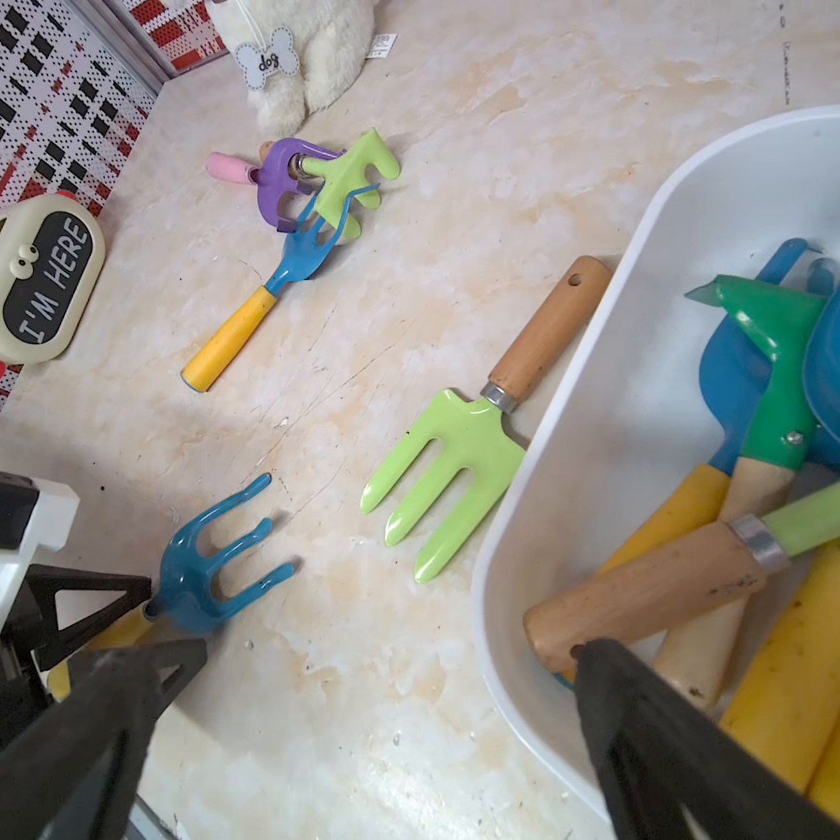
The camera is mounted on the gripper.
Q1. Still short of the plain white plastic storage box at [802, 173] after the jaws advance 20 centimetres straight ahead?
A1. no

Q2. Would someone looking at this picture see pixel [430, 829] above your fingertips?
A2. no

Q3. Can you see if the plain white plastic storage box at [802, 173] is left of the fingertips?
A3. no

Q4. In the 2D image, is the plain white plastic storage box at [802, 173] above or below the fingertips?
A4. above

